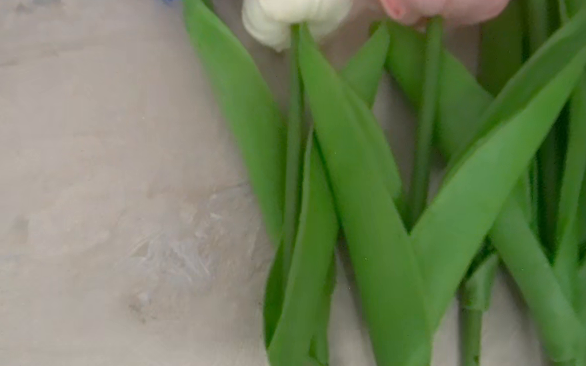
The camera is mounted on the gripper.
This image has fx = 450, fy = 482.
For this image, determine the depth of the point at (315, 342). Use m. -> The z-distance from the camera to the point at (315, 342) is 0.134 m.
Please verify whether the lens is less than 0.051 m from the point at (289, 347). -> no
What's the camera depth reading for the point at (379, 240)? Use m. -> In this image, the depth of the point at (379, 240) is roughly 0.127 m.
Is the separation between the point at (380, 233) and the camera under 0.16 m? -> yes
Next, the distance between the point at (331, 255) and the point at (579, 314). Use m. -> The point at (331, 255) and the point at (579, 314) are 0.070 m apart.
